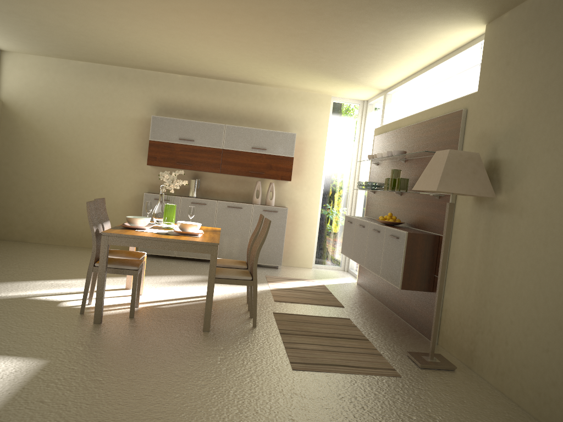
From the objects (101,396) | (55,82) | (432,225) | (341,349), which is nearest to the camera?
(101,396)

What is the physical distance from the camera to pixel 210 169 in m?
7.81

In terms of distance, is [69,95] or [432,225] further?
[69,95]

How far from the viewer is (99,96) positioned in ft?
25.9

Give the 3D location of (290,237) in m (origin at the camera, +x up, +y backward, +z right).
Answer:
(-0.45, -8.36, 0.15)

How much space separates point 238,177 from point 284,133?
108cm

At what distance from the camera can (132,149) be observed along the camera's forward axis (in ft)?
26.2

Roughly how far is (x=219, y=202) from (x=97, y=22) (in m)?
3.22

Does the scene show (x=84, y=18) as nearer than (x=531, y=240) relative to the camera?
No

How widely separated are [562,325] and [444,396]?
0.93 meters

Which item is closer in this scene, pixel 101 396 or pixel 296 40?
pixel 101 396

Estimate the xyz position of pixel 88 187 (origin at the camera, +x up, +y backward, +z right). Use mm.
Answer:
(389, -7937, -3146)

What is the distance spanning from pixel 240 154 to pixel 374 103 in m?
2.38

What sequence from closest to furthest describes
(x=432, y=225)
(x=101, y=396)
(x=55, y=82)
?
(x=101, y=396) → (x=432, y=225) → (x=55, y=82)

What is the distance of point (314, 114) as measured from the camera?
829cm

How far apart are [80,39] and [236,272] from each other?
407 centimetres

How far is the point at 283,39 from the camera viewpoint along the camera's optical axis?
18.0 ft

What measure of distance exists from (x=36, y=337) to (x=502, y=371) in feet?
11.5

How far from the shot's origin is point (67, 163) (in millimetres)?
7883

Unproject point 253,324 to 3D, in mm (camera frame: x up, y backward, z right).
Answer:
(-1068, -4585, -266)

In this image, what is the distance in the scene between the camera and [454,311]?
4425mm

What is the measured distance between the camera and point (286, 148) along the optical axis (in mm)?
7926

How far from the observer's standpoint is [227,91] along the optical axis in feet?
26.6
